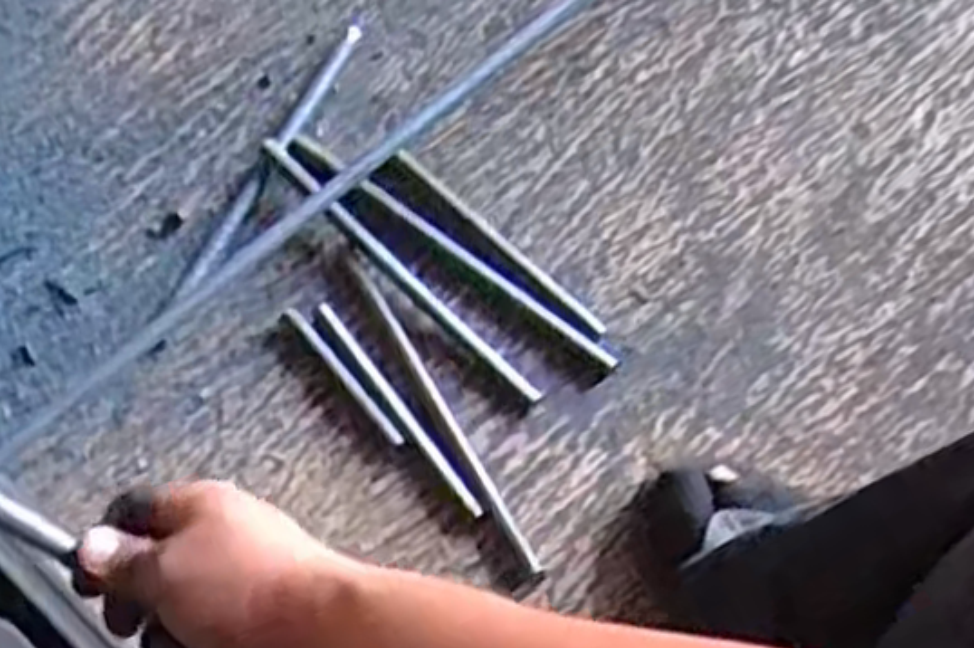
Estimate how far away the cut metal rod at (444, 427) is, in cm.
72.6
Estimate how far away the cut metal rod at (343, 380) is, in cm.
73.2
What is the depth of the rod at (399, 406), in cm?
72.6
